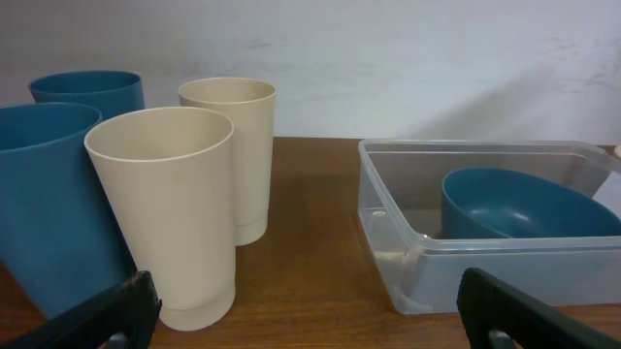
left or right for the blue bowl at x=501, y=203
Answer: right
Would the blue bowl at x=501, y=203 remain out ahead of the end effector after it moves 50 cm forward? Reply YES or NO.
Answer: NO.
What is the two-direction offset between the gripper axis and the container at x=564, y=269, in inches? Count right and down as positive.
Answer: (8.3, 4.4)
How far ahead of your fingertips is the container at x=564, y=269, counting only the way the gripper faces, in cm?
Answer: 12.8
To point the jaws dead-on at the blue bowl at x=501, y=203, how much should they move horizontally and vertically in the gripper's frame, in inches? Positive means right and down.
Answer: (9.7, 5.5)
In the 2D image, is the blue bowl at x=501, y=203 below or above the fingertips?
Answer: Above.
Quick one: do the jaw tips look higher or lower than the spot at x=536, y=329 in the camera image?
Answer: Higher.
